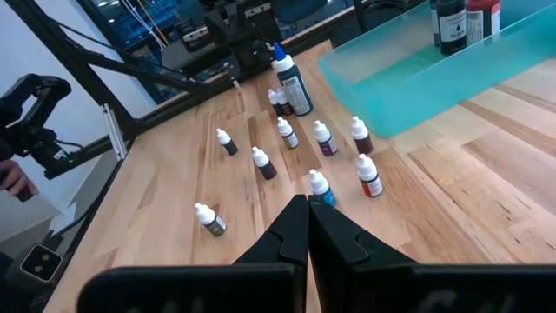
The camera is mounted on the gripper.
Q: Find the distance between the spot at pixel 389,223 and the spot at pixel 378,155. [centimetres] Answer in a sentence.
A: Taking depth into account, the spot at pixel 389,223 and the spot at pixel 378,155 are 9.7 cm apart.
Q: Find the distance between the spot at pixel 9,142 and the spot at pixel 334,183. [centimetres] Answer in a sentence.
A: Taking depth into account, the spot at pixel 9,142 and the spot at pixel 334,183 are 76.6 cm apart.
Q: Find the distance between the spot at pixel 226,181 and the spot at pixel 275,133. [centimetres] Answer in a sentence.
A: Taking depth into account, the spot at pixel 226,181 and the spot at pixel 275,133 are 11.3 cm apart.
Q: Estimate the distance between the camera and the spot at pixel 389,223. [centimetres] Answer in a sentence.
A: The depth of the spot at pixel 389,223 is 25.8 cm.
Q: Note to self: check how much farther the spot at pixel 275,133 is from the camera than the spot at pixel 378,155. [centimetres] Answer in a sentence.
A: The front-to-back separation from the spot at pixel 378,155 back to the spot at pixel 275,133 is 13.4 cm.
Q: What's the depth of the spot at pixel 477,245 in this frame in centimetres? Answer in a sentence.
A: Looking through the camera, the spot at pixel 477,245 is about 21.5 cm away.
